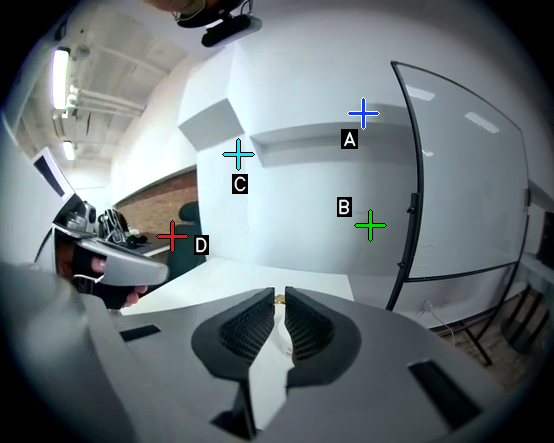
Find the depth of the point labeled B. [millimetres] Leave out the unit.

649

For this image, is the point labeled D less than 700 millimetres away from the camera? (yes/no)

No

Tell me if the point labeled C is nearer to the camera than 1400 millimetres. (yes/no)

Yes

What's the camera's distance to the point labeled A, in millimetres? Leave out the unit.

434

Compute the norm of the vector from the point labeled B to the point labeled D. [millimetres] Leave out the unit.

1517

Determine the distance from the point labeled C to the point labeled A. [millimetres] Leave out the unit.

645

